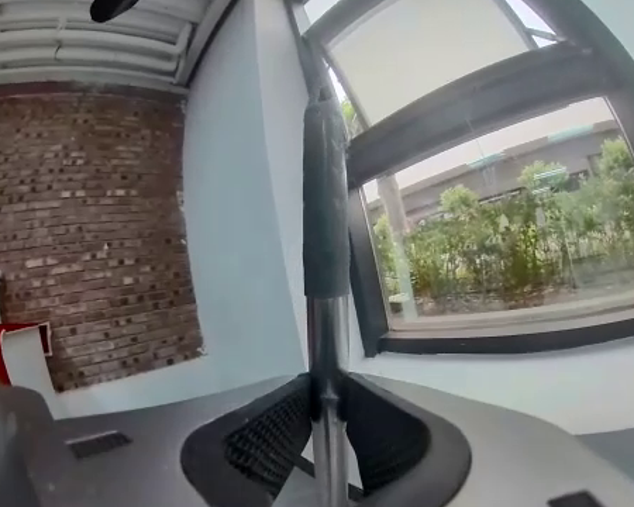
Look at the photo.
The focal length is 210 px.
camera depth of the point at (168,149): 54.2 inches
depth of the point at (262,304): 24.3 inches
depth of the point at (369,390): 3.2 inches
3D dist the dark grip at (323,197) to the handle at (326,380): 3.7 inches
farther target (the dark grip at (323,197), the point at (421,223)): The point at (421,223)
